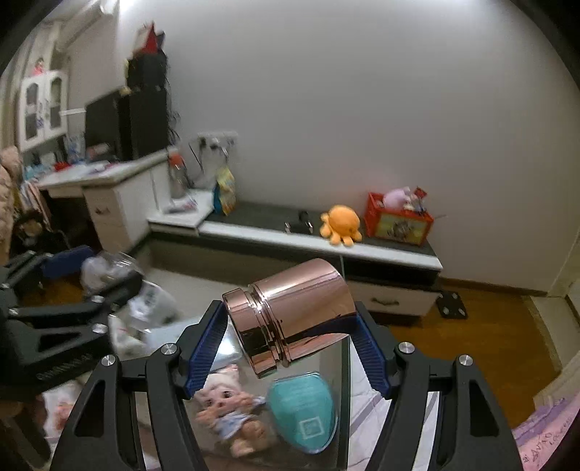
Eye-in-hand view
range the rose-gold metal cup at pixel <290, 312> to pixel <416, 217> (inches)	41.2
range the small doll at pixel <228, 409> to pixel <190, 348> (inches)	3.7
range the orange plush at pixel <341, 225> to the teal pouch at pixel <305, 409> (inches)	33.4
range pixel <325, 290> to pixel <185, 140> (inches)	52.2
